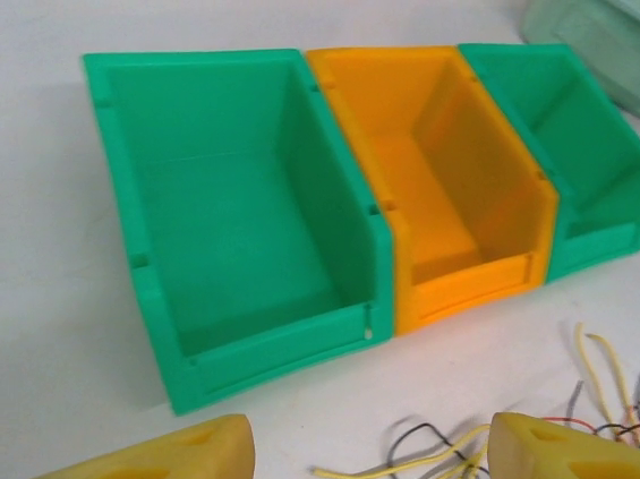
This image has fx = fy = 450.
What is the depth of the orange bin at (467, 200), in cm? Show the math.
True size ≈ 18.0 cm
Edge pixels: (407, 48), (488, 300)
Apparent size = √((488 - 407)² + (300 - 48)²) = 265 px
Distance from the camera = focal length · true size / apparent size = 450 · 18.0 / 265 = 30.6 cm
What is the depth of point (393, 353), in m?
0.283
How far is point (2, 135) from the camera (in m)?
0.273
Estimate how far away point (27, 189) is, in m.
0.262
